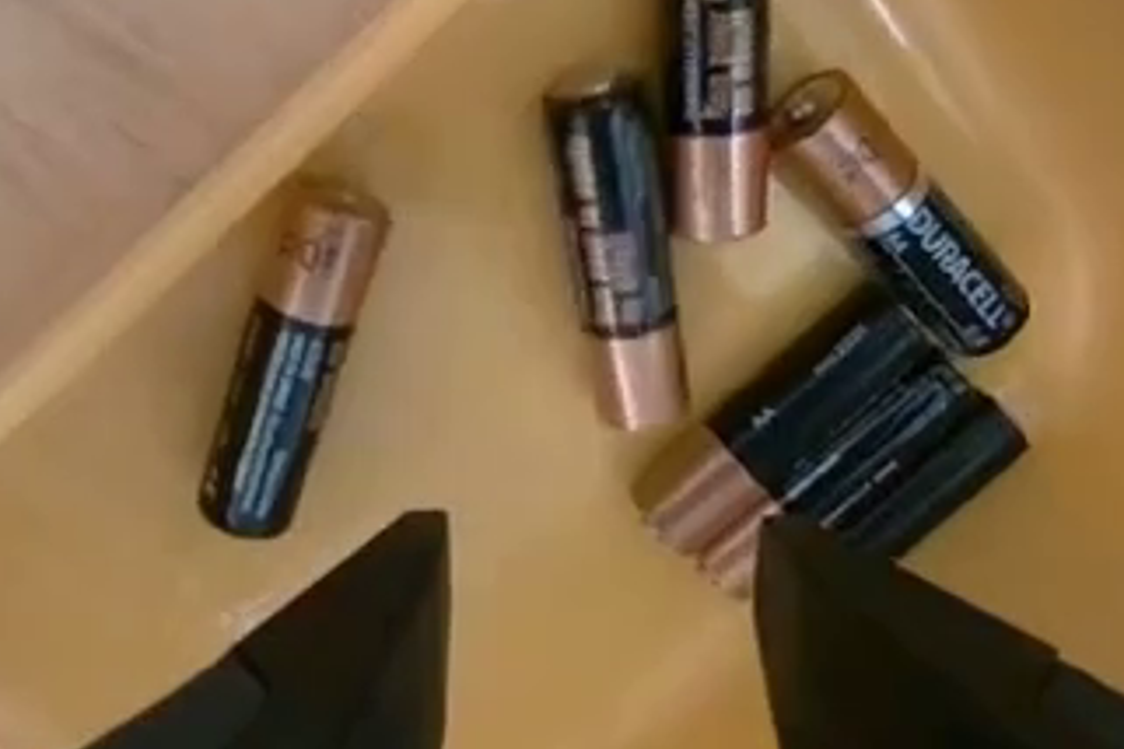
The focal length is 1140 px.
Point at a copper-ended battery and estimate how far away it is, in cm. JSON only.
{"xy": [323, 264], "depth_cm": 14.1}
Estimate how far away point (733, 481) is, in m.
0.170
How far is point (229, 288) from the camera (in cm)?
15.2
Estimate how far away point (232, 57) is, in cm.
14.0
